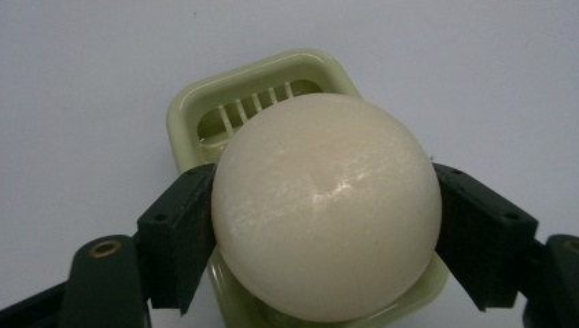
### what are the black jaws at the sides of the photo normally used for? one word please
gripping

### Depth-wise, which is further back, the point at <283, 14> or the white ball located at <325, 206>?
the point at <283, 14>

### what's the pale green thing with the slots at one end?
it's a small slotted tray, a bit like a soap dish.

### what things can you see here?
there's a cream rounded object, a pale green slotted tray, black gripper jaws and a plain whitish surface.

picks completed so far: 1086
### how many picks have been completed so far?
1086 picks have been completed so far.

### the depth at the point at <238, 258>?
7.4cm

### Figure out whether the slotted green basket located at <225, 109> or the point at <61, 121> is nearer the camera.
the slotted green basket located at <225, 109>

